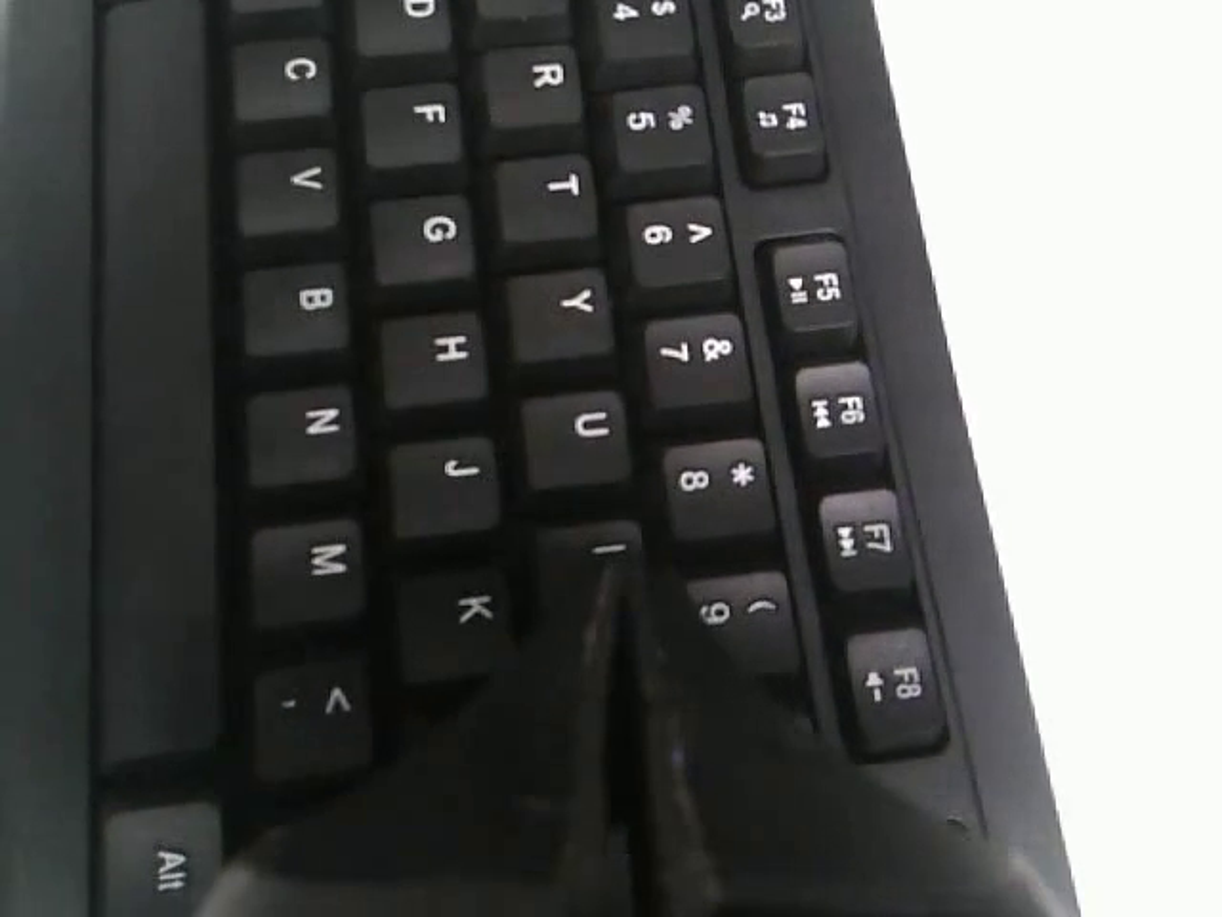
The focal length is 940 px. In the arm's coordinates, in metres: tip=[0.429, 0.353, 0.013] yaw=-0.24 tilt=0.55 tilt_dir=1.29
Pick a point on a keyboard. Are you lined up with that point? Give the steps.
Keyboard: at (493, 295)
Spot straight below the gripper: (618, 682)
Gap right in the picture ≈ -0.019 m
Gap up in the picture ≈ 0.054 m
Picture right, in the arm's axes = (cos(yaw), sin(yaw)) = (cos(-0.24), sin(-0.24)) = (0.971, -0.238)
Picture up, in the arm's axes = (-sin(yaw), cos(yaw)) = (0.238, 0.971)
Move = gap right × picture right + gap up × picture up = -0.019 × (0.971, -0.238) + 0.054 × (0.238, 0.971) = (-0.006, 0.057) m
Goal = tip + move = (0.429, 0.353) + (-0.006, 0.057) = (0.423, 0.410) m
Distance to move = √((-0.006)² + 0.057²) = 0.057 m
Lined up (within 0.02 m)? 0.057 ≥ 0.02, so no
